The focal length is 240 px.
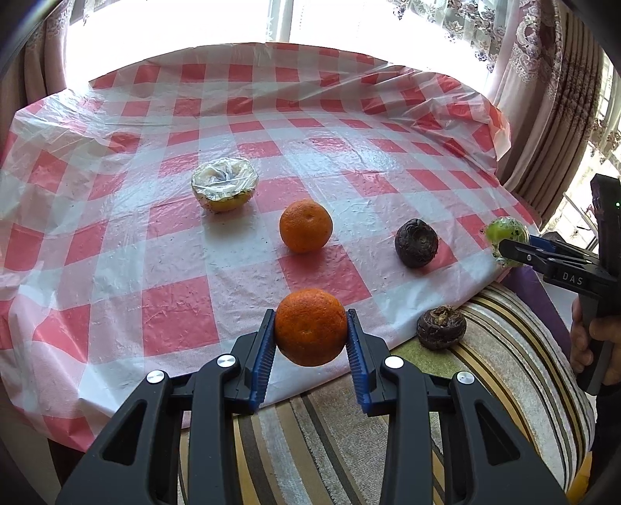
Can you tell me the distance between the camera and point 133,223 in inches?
7.66

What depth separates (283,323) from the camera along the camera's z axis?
105 millimetres

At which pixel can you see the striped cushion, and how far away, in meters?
[504,350], 0.128 meters

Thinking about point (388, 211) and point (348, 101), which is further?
point (348, 101)

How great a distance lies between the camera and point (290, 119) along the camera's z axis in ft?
1.352

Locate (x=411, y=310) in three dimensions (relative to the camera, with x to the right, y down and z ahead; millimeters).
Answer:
(77, 40, 171)

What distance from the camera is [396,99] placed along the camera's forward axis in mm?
493

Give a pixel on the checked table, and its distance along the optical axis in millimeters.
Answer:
[175, 317], 144 millimeters

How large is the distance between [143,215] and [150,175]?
0.294 ft

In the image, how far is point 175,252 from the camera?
18.0 cm

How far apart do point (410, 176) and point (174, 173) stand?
0.325m

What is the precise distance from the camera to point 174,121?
1.145 feet

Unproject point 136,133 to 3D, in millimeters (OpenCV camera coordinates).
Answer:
(-313, -222, 296)

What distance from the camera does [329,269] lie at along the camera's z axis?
0.189 m

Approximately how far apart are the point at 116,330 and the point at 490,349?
0.910 ft

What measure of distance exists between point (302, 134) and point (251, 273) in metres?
0.285

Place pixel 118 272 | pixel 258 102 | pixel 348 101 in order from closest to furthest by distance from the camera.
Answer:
pixel 118 272
pixel 258 102
pixel 348 101

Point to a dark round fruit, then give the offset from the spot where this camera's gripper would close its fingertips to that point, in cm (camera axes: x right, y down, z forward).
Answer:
(416, 242), offset (9.0, -4.8, 6.1)

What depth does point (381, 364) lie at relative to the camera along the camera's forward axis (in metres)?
0.074

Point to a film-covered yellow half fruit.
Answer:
(224, 184)

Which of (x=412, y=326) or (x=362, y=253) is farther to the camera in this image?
(x=362, y=253)
